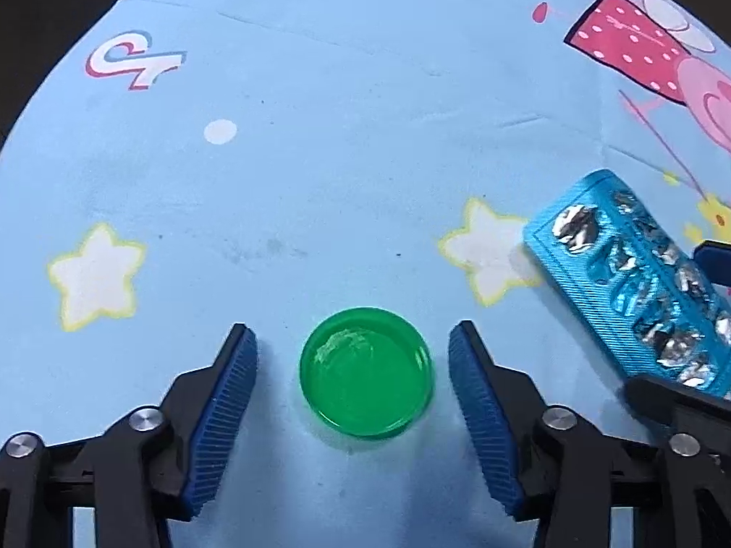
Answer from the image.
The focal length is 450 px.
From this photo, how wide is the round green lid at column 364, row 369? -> 3.8 centimetres
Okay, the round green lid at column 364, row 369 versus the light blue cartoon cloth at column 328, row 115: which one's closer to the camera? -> the round green lid
